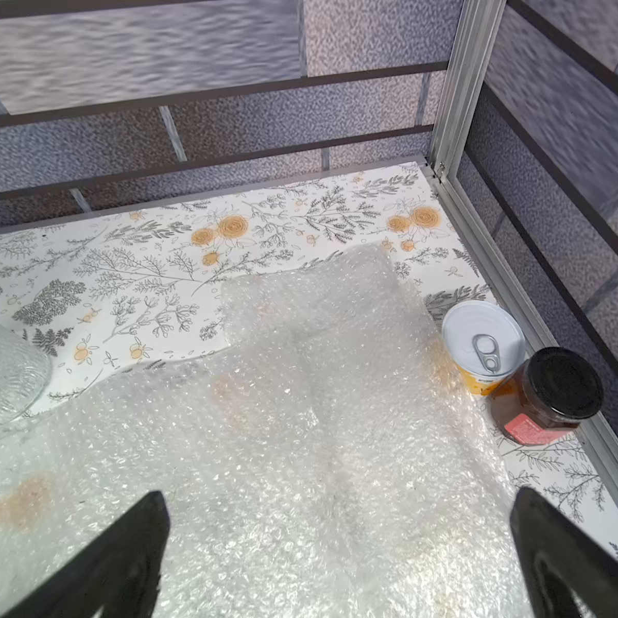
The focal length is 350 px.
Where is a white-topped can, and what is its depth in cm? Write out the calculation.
Pixel: (480, 331)
Edge pixels: (453, 359), (518, 324)
Size in the image = sqrt((518 - 453)**2 + (359 - 324)**2) = 74 px
Actual size ~ 7.2 cm
Depth = focal length * actual size / size in the image = 350 * 7.2 / 74 = 34.1 cm
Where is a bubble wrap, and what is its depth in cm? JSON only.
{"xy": [308, 443], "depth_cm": 30.9}
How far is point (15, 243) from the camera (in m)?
0.447
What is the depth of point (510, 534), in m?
0.269
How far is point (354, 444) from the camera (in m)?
0.304
